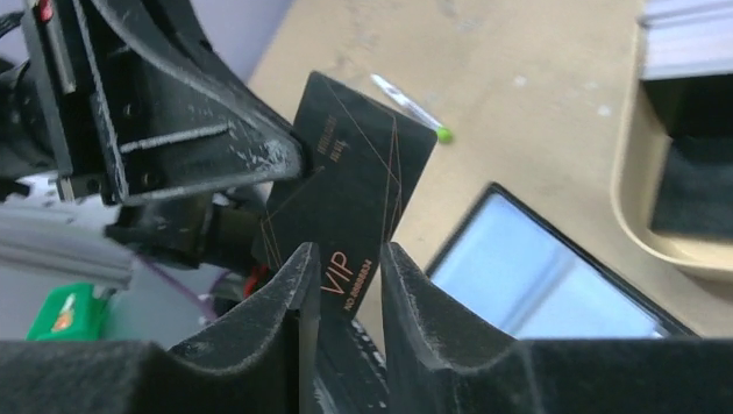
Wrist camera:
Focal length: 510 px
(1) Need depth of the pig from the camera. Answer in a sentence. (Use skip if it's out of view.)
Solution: skip
